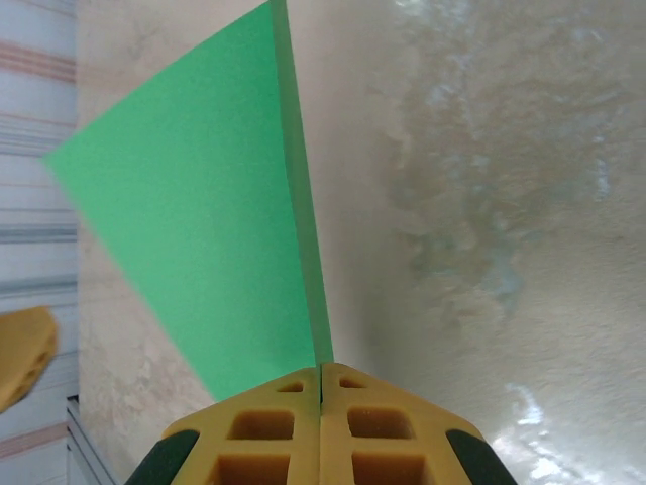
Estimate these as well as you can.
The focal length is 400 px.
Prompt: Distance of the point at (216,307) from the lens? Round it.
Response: Somewhere near 0.12 metres.

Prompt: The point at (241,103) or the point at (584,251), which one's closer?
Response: The point at (241,103).

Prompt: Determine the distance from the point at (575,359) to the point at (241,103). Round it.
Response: Estimated: 0.13 metres.

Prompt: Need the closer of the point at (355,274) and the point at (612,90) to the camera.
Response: It looks like the point at (612,90) is nearer.

